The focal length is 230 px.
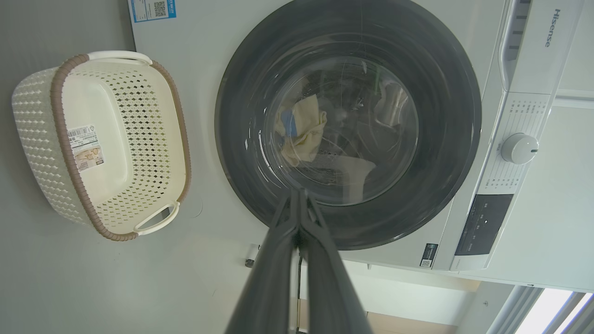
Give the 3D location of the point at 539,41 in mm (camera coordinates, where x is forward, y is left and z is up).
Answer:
(349, -403, 227)

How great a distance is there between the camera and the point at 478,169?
1.411 ft

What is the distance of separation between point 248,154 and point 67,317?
46.9 centimetres

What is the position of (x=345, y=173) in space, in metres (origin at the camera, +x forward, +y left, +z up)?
(0.542, -0.115, 0.008)

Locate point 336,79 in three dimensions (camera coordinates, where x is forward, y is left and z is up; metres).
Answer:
(0.473, -0.082, 0.206)

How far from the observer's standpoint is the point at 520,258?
488 millimetres

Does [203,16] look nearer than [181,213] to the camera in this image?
Yes

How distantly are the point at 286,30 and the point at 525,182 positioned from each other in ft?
1.790

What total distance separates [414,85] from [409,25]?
0.324 feet

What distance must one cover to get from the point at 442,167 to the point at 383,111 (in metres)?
0.159

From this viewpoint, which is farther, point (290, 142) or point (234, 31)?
point (290, 142)

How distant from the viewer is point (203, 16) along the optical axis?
430 millimetres

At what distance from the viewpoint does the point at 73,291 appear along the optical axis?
0.416 m

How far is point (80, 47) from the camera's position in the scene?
395 mm

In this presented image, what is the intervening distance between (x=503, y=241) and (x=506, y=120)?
0.271m

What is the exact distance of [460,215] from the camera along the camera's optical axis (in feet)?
1.526

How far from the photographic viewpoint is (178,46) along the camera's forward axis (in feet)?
1.503

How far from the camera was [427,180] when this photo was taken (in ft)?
1.405

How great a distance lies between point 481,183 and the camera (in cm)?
43.8

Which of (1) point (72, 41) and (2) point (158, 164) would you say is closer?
(1) point (72, 41)

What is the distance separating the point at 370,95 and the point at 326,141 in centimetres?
14.9
